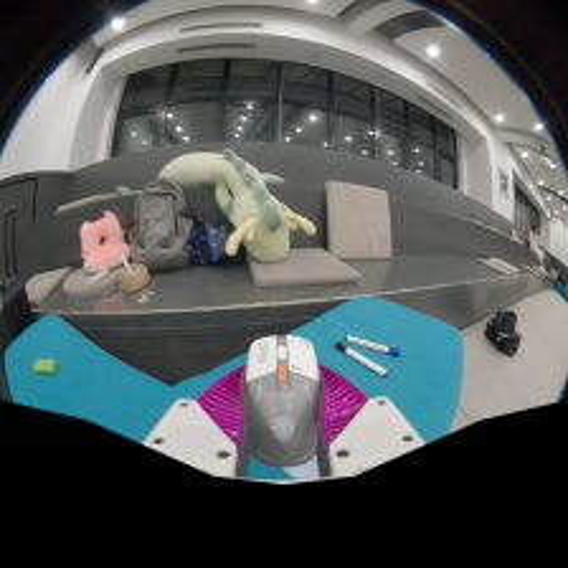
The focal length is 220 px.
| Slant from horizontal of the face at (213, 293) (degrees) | 0 |
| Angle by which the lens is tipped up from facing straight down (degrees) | 68 |
